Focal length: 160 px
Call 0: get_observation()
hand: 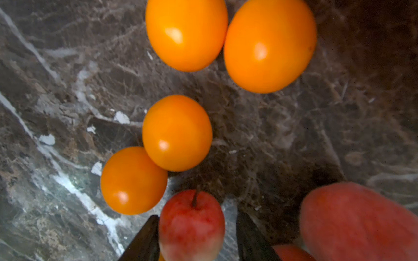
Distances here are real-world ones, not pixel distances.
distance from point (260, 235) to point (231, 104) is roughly 2.4 inches
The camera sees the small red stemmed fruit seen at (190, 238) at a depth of 3.0 inches.
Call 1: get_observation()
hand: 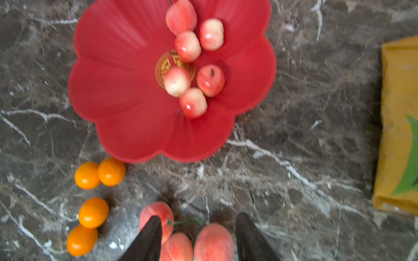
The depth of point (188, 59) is 8.6 inches.
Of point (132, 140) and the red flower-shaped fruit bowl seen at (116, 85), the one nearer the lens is point (132, 140).
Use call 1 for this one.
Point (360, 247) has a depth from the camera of 7.4 inches.
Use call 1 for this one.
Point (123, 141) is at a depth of 7.4 inches.
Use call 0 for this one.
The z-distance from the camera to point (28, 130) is 4.1 inches.
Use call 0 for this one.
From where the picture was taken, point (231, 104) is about 3.5 inches away.
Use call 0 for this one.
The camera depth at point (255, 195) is 4.0 inches.
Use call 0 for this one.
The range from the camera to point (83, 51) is 3.5 inches.
